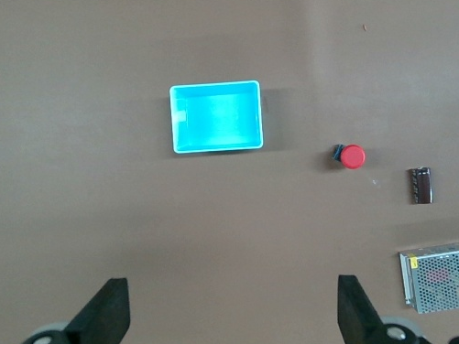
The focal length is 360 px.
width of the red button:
3.8 centimetres
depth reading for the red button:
55.8 centimetres
